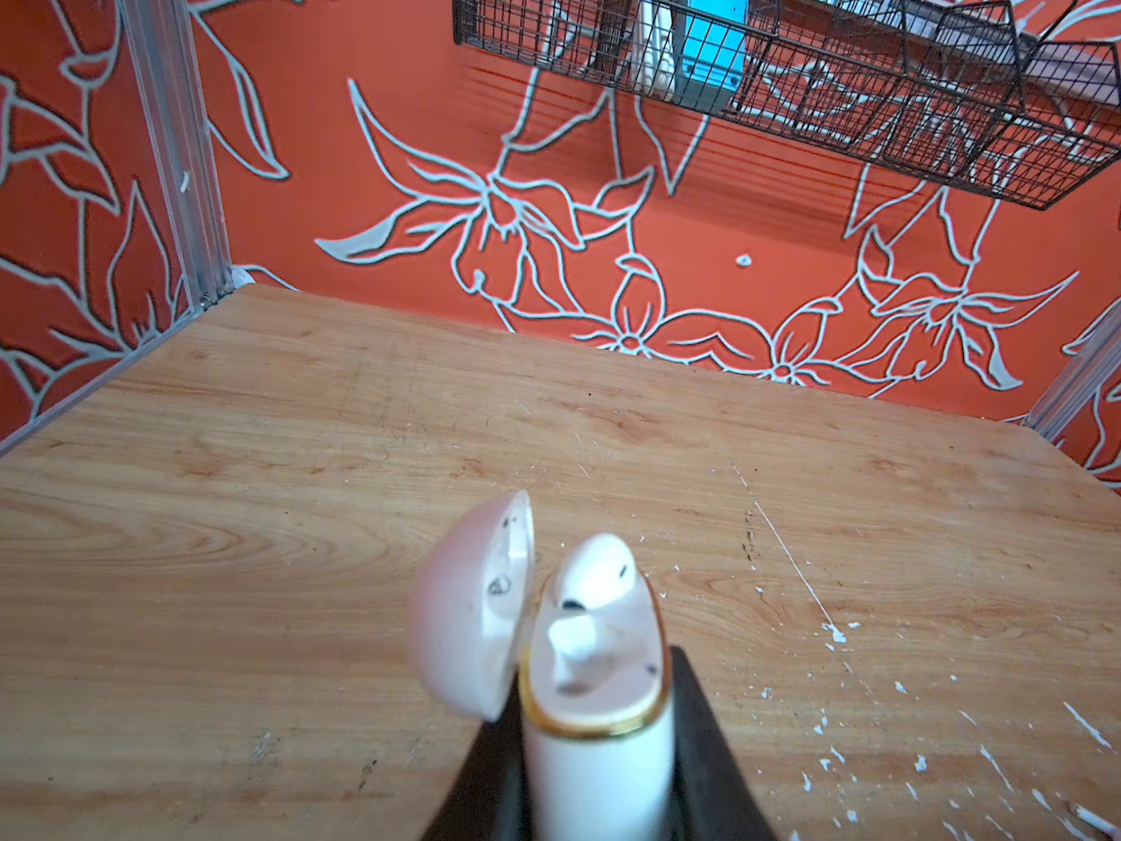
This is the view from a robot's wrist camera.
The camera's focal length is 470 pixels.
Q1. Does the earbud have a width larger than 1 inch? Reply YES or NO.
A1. NO

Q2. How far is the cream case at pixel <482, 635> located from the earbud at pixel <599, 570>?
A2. Around 1 inch.

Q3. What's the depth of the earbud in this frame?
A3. 3 inches or so.

